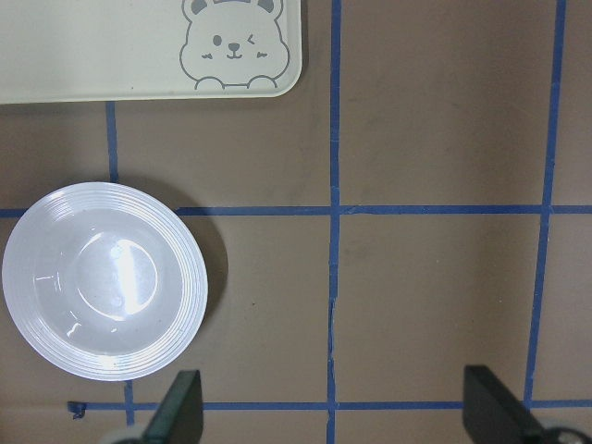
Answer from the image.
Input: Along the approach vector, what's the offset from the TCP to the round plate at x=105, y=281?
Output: 32.8 cm.
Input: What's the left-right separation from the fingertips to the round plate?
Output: 23.3 cm left.
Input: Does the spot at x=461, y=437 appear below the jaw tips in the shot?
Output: Yes.
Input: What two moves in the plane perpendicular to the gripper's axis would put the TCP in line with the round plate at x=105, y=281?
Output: 23.3 cm left, 4.1 cm down.
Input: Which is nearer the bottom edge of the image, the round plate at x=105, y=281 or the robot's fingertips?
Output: The robot's fingertips.
